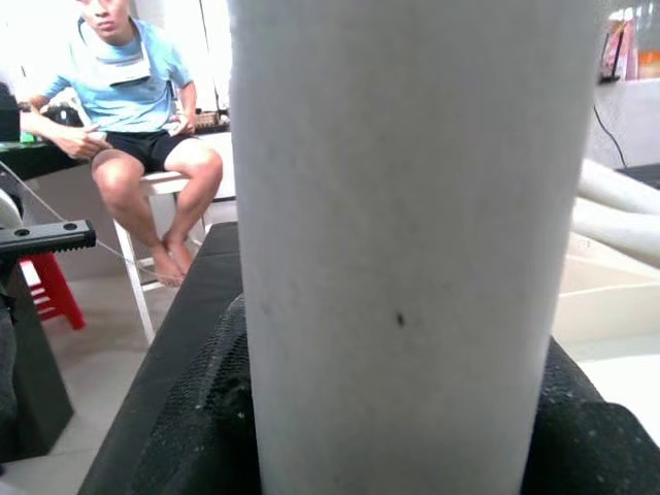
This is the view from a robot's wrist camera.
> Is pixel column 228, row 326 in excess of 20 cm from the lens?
No.
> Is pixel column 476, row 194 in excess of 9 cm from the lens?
No.
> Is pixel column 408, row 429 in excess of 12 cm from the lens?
No.
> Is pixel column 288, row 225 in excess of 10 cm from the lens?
No.
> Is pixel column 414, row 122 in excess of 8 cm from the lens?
No.
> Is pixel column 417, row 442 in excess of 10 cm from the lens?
No.
